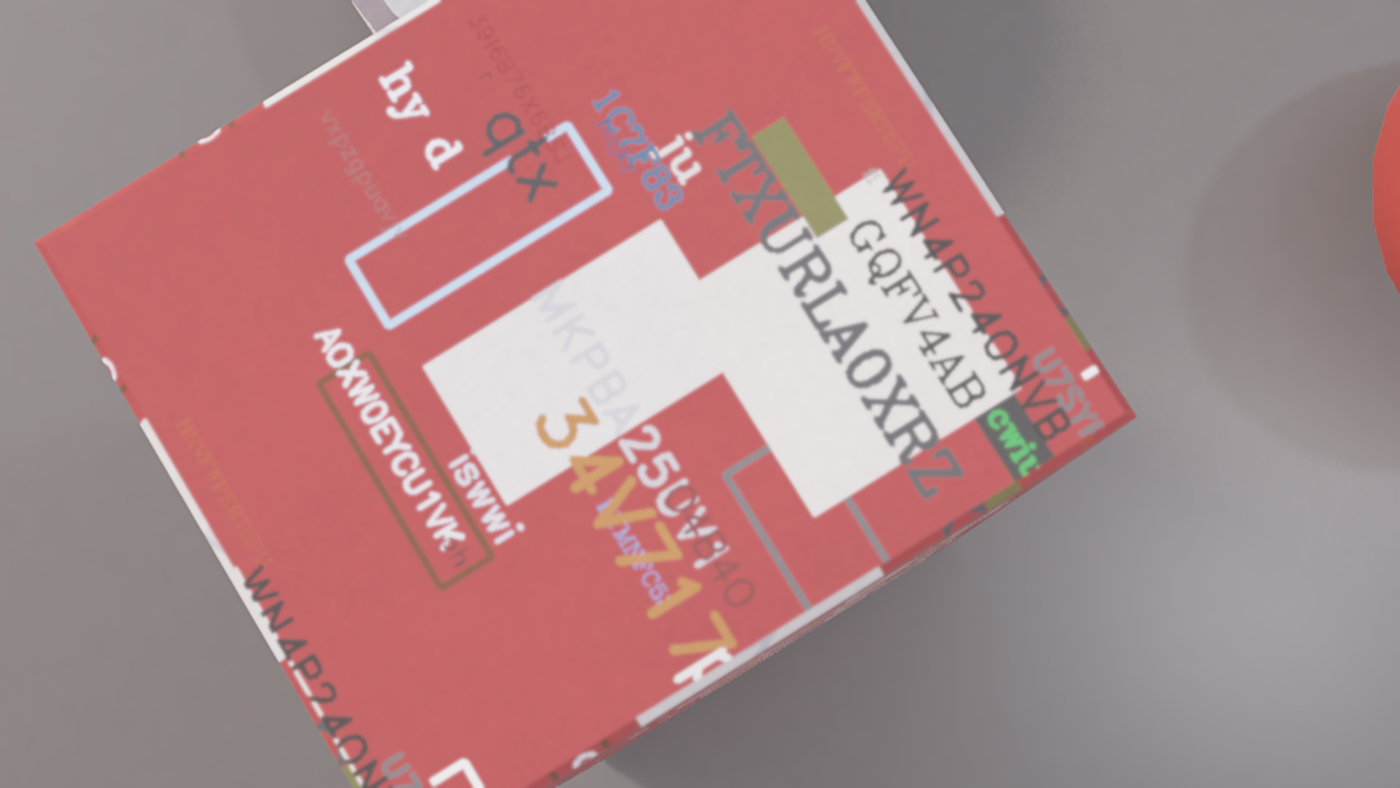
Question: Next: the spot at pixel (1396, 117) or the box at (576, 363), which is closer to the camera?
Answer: The box at (576, 363).

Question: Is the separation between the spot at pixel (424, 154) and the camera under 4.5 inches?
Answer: No.

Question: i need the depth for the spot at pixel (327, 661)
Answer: Approximately 7.0 inches.

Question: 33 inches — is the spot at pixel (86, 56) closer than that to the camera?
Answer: Yes.

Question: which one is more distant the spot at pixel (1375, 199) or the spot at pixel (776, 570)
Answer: The spot at pixel (1375, 199).

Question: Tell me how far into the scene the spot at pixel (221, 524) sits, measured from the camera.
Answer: Approximately 7.0 inches.

